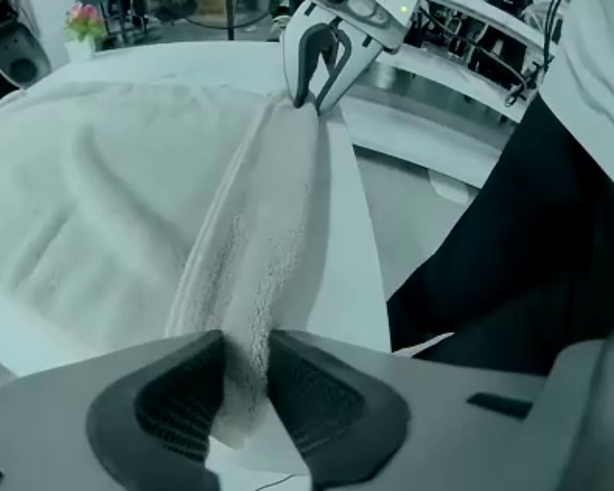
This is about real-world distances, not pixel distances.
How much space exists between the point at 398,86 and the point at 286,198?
75.20 inches

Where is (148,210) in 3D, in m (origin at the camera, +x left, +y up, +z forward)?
(0.107, 0.022, 0.134)

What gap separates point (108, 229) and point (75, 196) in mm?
57

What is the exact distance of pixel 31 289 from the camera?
0.083 m

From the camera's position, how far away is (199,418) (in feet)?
0.283

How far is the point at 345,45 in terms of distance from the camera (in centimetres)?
19.5

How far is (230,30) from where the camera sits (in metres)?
0.953

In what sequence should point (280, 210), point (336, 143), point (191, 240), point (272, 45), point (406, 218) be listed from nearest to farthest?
point (191, 240) → point (280, 210) → point (336, 143) → point (272, 45) → point (406, 218)

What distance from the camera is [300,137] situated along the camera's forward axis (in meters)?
0.201

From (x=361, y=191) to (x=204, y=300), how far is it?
0.478ft

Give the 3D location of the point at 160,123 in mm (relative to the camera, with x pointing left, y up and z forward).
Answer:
(148, 128, 191)

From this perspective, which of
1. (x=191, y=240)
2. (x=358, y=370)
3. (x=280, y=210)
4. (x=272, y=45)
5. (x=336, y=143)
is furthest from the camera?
(x=272, y=45)

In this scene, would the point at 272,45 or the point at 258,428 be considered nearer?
the point at 258,428

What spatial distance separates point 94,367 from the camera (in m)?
0.053

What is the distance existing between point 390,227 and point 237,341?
117.7cm

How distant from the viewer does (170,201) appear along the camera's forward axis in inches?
5.57

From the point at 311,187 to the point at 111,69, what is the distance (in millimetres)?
519

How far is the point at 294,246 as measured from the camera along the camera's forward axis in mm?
147

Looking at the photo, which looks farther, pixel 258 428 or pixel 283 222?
pixel 283 222

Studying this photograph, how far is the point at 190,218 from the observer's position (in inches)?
5.44

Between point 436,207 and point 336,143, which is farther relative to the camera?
point 436,207

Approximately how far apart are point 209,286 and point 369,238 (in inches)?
4.39

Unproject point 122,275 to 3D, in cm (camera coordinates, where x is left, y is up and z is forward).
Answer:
(10.3, -2.0, 10.7)
